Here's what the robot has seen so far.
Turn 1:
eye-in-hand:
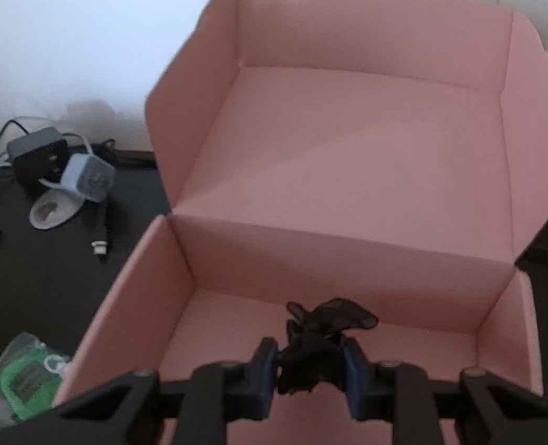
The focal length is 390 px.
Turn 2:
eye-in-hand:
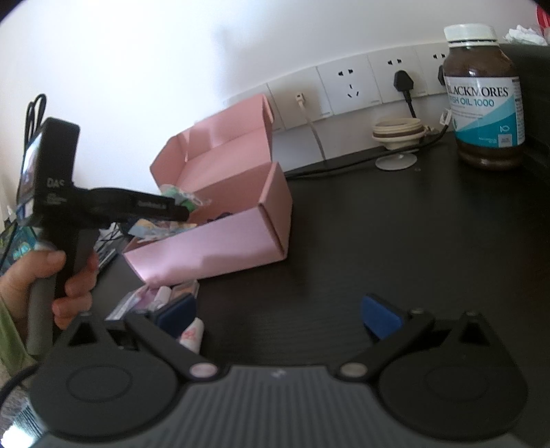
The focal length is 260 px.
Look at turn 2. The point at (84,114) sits 44.1 centimetres from the camera.
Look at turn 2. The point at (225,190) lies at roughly 31.6 centimetres from the camera.
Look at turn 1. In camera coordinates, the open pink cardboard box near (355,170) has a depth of 18.3 centimetres.
